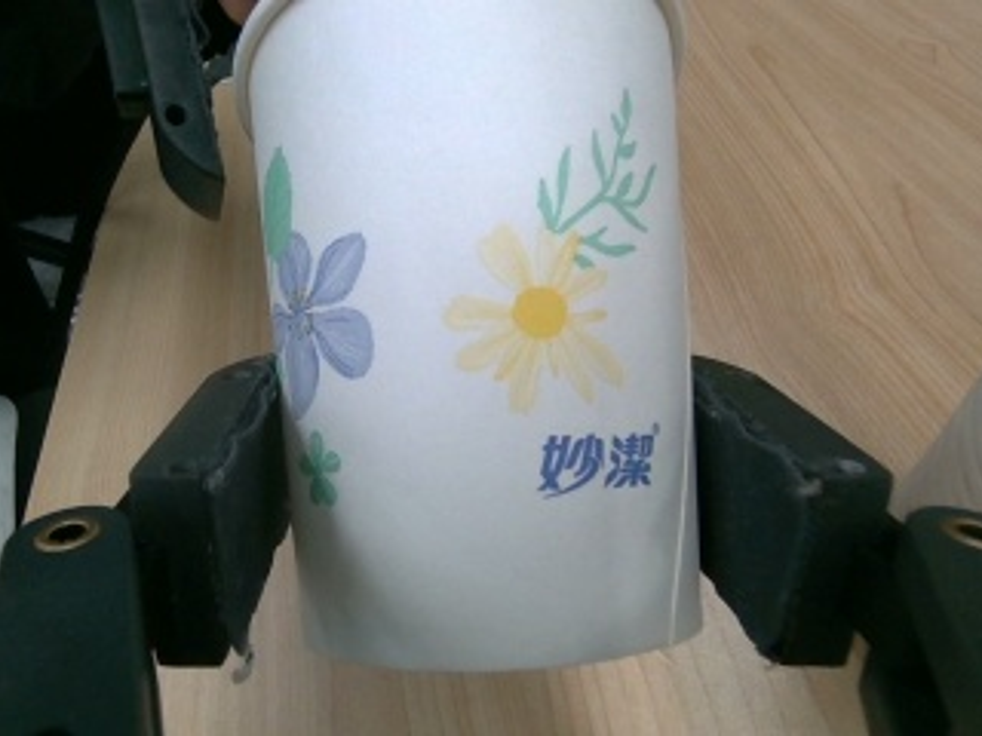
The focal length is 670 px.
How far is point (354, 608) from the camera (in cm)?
9.7
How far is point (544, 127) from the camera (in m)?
0.07
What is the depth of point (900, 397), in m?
0.20
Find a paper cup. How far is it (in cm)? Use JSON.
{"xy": [461, 127], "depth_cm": 7.5}
